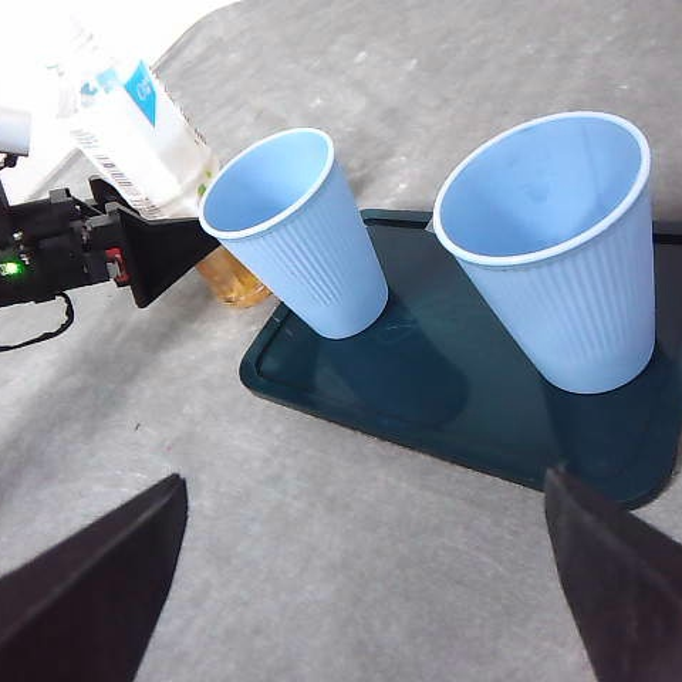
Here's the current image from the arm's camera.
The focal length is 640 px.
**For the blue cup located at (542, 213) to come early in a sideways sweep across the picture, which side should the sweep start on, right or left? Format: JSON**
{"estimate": "right"}

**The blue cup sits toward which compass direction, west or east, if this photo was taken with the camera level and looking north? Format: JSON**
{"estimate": "east"}

